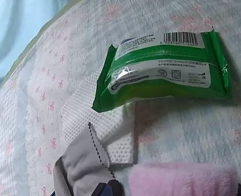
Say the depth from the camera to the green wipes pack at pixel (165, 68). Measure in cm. It's roughly 13.2 centimeters from the lens.
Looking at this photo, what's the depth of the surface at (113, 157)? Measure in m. 0.169 meters from the camera.
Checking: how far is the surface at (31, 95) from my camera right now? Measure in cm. It's 36.3 centimeters away.
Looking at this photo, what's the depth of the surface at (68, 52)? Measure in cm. I'd estimate 32.0 centimeters.
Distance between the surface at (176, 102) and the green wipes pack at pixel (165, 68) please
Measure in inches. Roughly 1.5 inches in a straight line.
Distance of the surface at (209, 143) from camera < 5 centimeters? No.
